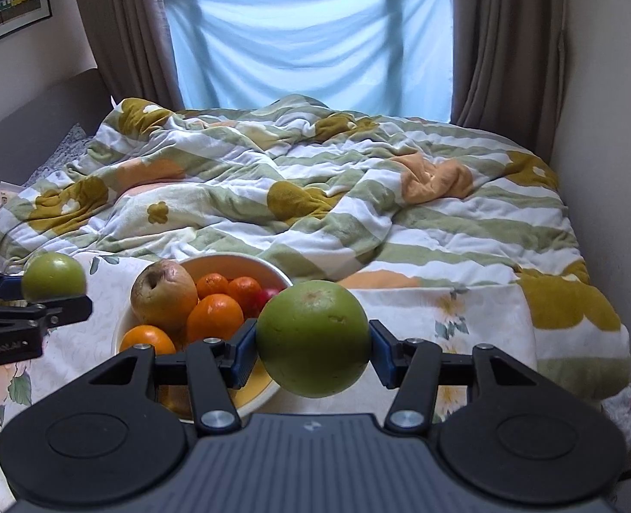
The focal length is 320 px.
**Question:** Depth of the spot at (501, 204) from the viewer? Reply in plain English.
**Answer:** Somewhere near 69.2 centimetres.

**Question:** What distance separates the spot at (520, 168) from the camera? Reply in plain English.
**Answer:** About 80.5 centimetres from the camera.

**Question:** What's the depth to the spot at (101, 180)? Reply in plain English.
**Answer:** It's 85.3 centimetres away.

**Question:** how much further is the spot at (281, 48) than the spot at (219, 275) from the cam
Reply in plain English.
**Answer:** by 88.3 centimetres

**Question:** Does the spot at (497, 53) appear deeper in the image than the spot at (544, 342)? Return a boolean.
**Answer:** true

